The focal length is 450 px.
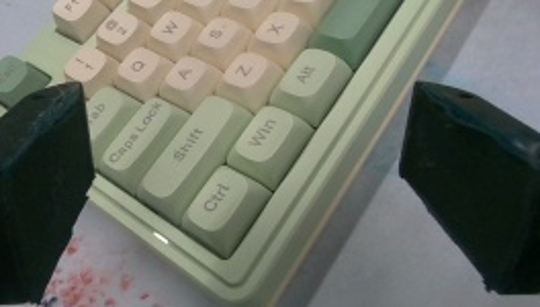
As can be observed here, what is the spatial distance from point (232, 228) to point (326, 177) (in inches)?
1.21

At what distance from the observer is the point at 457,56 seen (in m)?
0.16

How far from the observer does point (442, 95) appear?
97mm

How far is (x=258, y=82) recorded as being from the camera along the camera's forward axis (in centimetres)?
13.9

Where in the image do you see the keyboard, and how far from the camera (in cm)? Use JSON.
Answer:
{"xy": [242, 86], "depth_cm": 13.8}

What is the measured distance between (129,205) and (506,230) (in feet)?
0.33

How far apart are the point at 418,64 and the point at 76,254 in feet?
0.46

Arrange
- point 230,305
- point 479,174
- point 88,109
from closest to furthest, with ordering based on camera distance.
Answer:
point 479,174
point 230,305
point 88,109

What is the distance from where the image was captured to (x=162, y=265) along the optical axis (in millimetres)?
149

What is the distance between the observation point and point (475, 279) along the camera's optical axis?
126 millimetres

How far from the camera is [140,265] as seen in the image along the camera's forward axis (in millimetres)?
151

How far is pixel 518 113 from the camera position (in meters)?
0.14

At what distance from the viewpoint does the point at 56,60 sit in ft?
0.56

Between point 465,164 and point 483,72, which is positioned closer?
point 465,164

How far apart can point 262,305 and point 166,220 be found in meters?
0.04

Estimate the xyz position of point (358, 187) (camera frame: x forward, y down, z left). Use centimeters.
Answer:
(14.6, 1.1, -2.8)

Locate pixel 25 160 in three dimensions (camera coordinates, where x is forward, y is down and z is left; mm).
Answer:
(74, 1, 43)

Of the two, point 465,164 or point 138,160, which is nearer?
point 465,164
